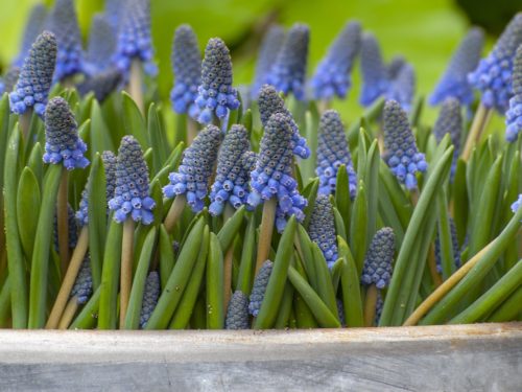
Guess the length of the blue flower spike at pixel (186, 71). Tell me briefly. Estimated 3.6 centimeters.
